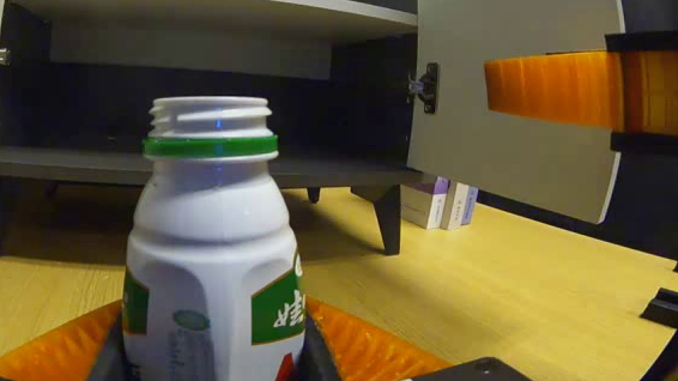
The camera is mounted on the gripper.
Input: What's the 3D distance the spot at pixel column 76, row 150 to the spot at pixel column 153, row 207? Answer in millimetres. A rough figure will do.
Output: 357
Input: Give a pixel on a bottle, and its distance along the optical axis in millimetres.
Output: column 211, row 308, 90 mm
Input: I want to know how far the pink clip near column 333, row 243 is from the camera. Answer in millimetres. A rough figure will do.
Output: not in frame
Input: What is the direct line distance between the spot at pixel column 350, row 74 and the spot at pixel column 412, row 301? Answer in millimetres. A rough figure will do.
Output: 393
